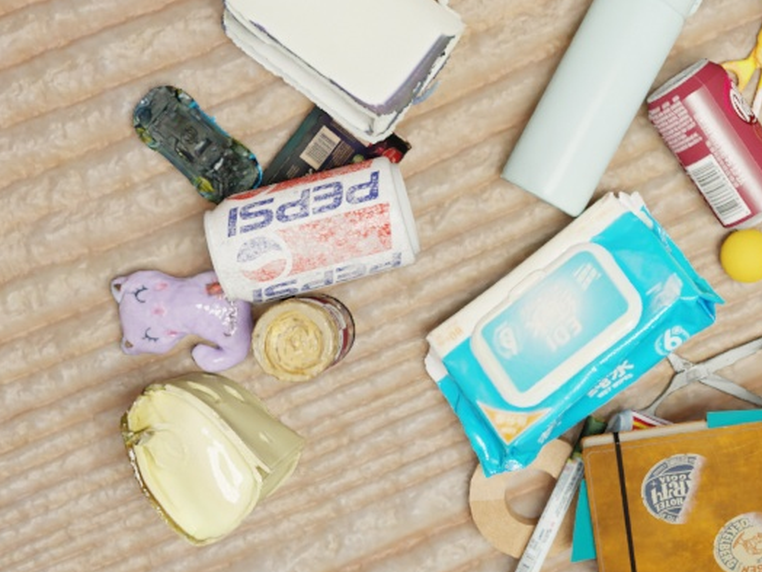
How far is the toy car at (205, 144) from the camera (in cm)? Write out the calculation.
Opposite edges: (145, 94), (250, 190)
Real size: about 10.3 cm
Size in pixels = sqrt((250 - 145)^2 + (190 - 94)^2) = 142 px
Focal length: about 1330 px
Distance from the camera = focal length * real size / size in pixels = 1330 * 10.3 / 142 = 96.5 cm
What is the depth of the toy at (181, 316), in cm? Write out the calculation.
Opposite edges: (119, 320), (252, 320)
Real size: about 9.7 cm
Size in pixels = 252 - 119 = 133 px
Distance from the camera = focal length * real size / size in pixels = 1330 * 9.7 / 133 = 97.0 cm
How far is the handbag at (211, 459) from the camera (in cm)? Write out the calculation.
Opposite edges: (139, 394), (259, 504)
Real size: about 11.5 cm
Size in pixels = sqrt((259 - 139)^2 + (504 - 394)^2) = 163 px
Distance from the camera = focal length * real size / size in pixels = 1330 * 11.5 / 163 = 93.8 cm
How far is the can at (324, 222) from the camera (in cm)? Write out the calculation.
Opposite edges: (210, 257), (410, 204)
Real size: about 14.5 cm
Size in pixels = sqrt((410 - 210)^2 + (257 - 204)^2) = 207 px
Distance from the camera = focal length * real size / size in pixels = 1330 * 14.5 / 207 = 93.2 cm
